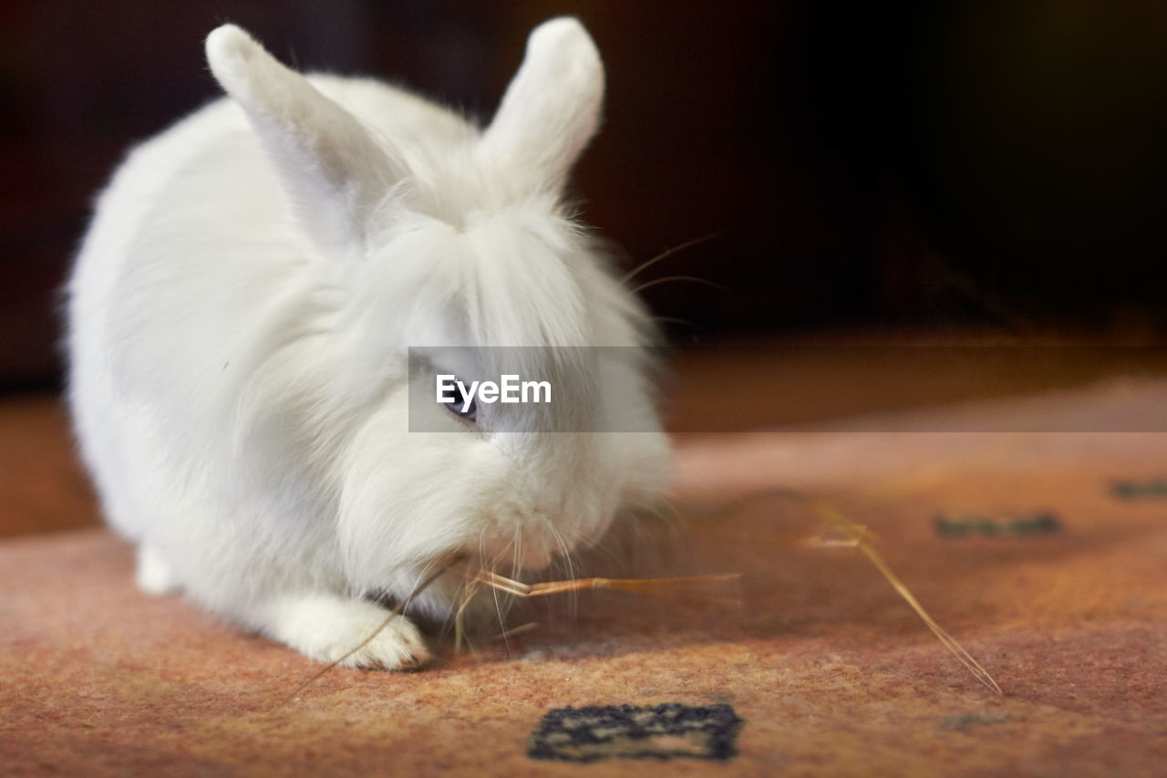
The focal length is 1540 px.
what is distance of the white rabbit to the camera
Use a full sentence. The camera's distance to the white rabbit comes out to 565mm.
